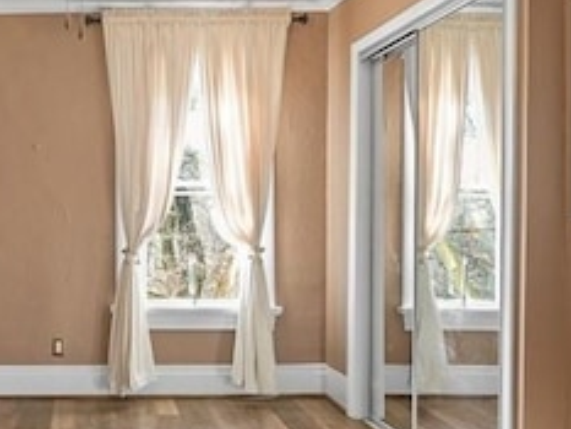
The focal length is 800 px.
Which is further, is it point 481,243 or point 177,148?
point 177,148

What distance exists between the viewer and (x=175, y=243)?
5586mm

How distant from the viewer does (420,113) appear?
4.54 m

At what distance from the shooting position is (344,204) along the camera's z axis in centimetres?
546

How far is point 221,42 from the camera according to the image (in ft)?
18.1

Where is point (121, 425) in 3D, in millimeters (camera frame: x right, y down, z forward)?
(-998, 1288, 4783)

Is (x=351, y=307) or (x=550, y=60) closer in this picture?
(x=550, y=60)

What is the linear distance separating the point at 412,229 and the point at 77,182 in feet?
7.40

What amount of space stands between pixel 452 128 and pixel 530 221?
87cm

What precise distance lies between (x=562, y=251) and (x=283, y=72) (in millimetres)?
2674

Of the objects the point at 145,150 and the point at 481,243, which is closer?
the point at 481,243

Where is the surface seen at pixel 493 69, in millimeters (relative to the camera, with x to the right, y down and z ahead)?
(861, -628, 3799)

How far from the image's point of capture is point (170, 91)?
17.8 feet

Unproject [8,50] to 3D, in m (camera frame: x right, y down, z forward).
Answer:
(-1.90, -1.14, 5.26)

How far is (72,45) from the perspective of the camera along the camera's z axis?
5.37 metres

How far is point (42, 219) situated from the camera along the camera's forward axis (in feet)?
17.5

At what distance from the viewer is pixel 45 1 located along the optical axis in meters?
5.24

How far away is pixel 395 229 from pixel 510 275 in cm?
127

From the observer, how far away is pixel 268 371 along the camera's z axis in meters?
5.55

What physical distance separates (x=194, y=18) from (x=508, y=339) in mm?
3030

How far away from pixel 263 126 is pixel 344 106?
0.54 meters
